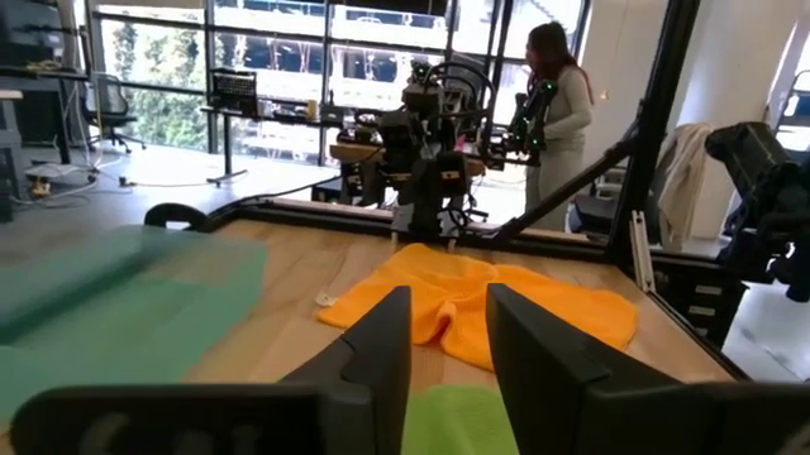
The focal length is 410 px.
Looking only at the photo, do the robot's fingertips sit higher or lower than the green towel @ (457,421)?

Higher.

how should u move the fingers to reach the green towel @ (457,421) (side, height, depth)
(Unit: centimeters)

2.8 cm right, 19.9 cm down and 15.8 cm forward.

